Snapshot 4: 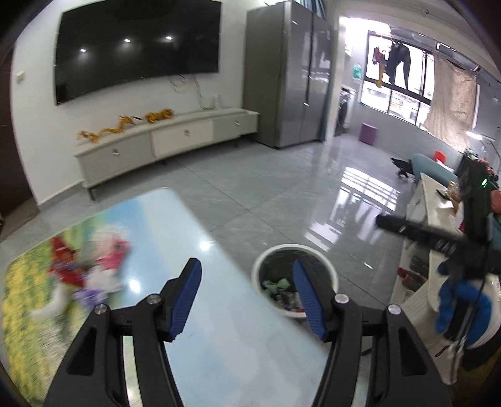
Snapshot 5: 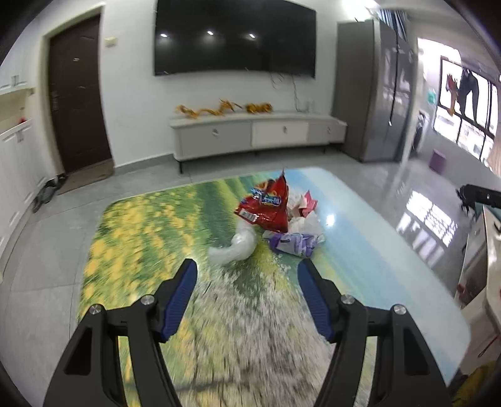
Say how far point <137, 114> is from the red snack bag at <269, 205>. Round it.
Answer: 1.62m
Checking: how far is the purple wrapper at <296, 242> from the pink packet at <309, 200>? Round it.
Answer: 0.11m
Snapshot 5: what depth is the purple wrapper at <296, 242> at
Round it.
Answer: 0.25m
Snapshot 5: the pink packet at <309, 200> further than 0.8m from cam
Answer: No
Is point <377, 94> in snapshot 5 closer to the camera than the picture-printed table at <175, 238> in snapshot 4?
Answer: No
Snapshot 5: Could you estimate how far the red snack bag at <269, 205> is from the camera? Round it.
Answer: 0.26m
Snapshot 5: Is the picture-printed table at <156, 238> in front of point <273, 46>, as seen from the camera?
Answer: Yes
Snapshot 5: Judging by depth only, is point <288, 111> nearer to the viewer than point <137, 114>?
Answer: No
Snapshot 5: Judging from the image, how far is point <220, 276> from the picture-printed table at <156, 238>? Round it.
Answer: 0.13m
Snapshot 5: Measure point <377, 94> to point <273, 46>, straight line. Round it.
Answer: 1.12m
